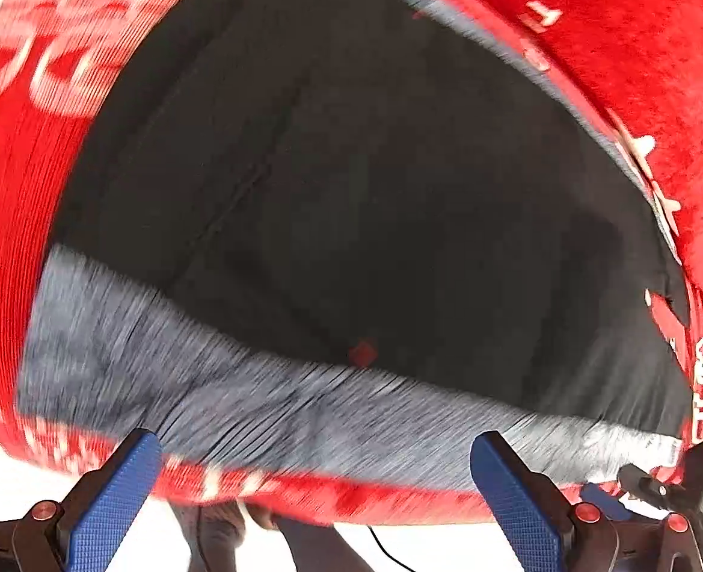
Question: In this picture, how far from the camera is the spot at (37, 309)? Answer in a sentence.
Answer: Relative to the camera, the spot at (37, 309) sits at a depth of 0.098 metres.

Question: is the spot at (154, 306) further away than 0.09 metres from cam
Answer: Yes

Question: What is the distance between the camera and the spot at (233, 118)? Answer in a sentence.
Answer: The spot at (233, 118) appears at a camera distance of 0.140 metres.

Question: Could you estimate how far the spot at (148, 129) is from the camera? Answer in a sentence.
Answer: Looking through the camera, the spot at (148, 129) is about 0.123 metres away.

Question: Report the depth value at the spot at (536, 483). Answer in a sentence.
Answer: The image puts the spot at (536, 483) at a depth of 0.076 metres.

Question: delta depth the spot at (412, 213) vs the spot at (65, 418)? Answer in a sentence.
Answer: Depth-wise, the spot at (412, 213) exceeds the spot at (65, 418) by 0.072 metres.

